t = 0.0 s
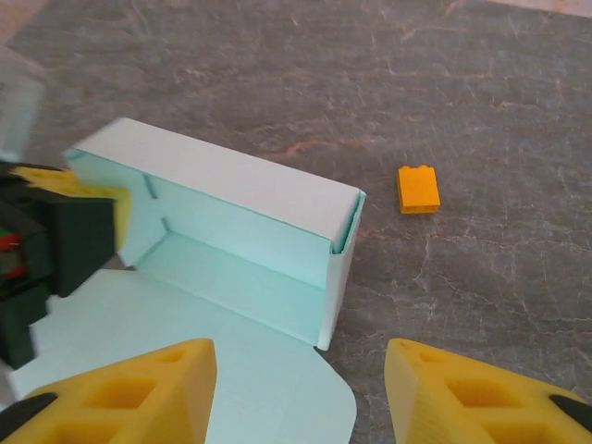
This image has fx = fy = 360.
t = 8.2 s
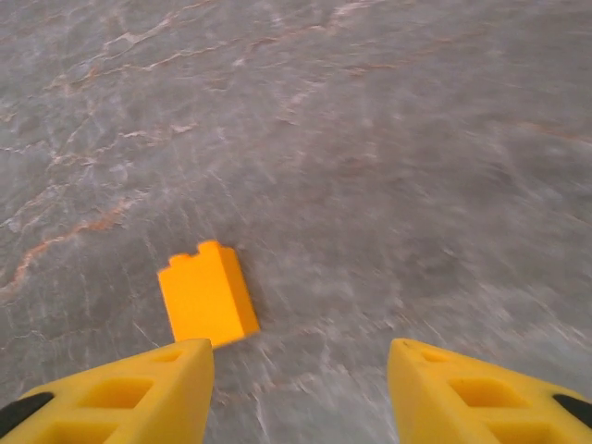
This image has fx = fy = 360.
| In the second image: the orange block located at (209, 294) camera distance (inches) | 6 |
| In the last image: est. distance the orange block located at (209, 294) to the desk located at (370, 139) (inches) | 4 |
